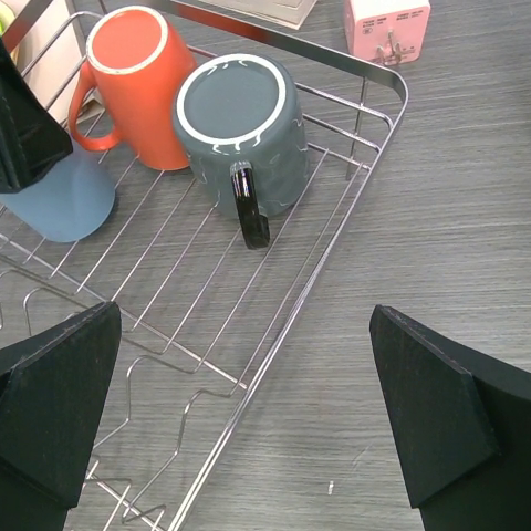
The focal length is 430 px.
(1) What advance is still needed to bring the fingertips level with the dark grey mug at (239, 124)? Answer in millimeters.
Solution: To be level with the dark grey mug at (239, 124), the gripper must still advance 154 mm.
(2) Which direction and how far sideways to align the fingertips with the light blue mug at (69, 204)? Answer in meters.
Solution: Lining my fingers up with the light blue mug at (69, 204) takes a sideways move of 0.134 m to the left.
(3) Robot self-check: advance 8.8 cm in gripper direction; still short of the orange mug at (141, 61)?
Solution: Yes
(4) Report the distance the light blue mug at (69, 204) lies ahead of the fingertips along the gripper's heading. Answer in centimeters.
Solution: The fingertips would draw even with the light blue mug at (69, 204) after a forward move of 15.8 cm.
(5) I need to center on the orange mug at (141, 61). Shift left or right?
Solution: To line up with the orange mug at (141, 61), the gripper must shift left.
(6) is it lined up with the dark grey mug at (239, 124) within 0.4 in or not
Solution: No
